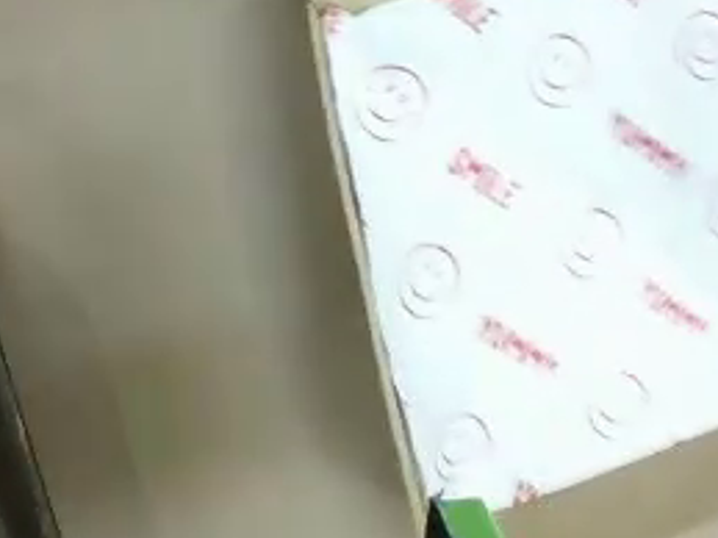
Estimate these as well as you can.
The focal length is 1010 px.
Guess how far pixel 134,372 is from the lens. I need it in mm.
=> Roughly 240 mm from the viewpoint.
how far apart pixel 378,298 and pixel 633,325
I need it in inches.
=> Around 2.9 in, point to point.
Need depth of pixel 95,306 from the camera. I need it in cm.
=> About 23.5 cm.
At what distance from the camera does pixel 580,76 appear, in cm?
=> Around 24.3 cm.
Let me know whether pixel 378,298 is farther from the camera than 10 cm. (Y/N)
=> Y.
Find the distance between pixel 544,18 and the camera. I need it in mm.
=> Somewhere near 235 mm.
